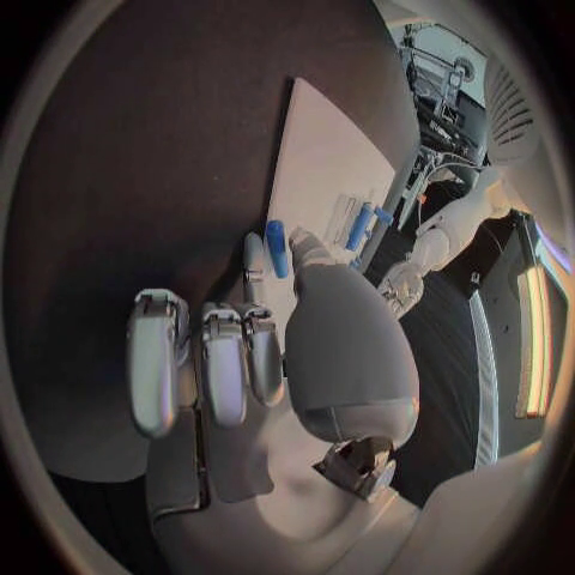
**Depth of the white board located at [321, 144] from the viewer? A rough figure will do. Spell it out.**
Twelve centimetres

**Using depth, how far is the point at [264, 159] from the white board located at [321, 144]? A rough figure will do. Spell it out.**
Six centimetres

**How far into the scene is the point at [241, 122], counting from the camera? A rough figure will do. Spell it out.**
Seven centimetres

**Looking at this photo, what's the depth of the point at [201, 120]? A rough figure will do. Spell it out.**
Six centimetres

